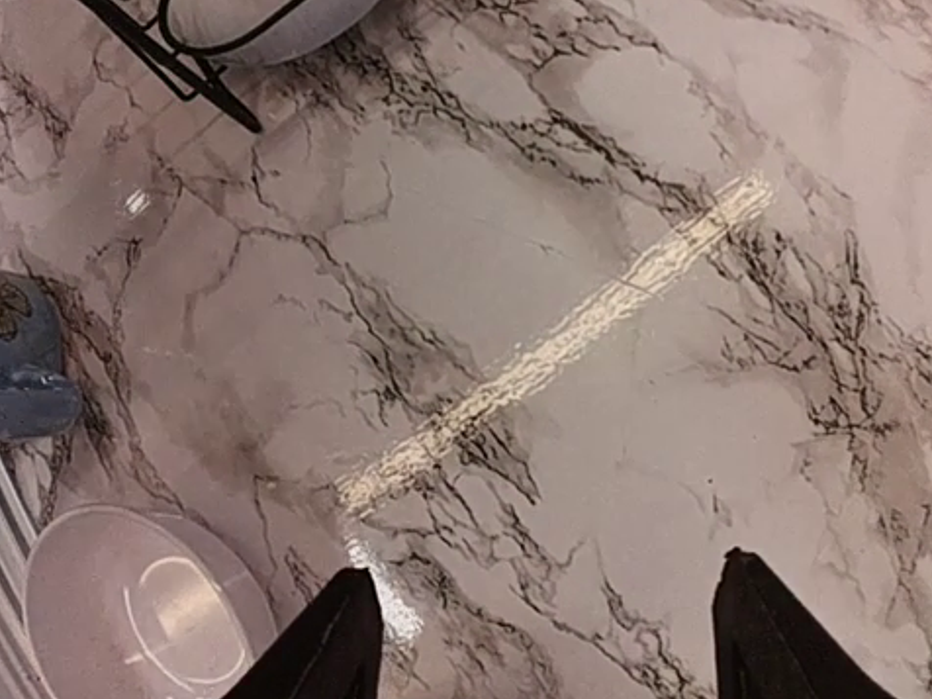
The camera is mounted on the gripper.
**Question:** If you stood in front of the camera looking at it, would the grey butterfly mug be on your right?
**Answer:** Yes.

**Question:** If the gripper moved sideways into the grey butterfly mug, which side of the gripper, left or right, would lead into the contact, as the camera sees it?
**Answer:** Left.

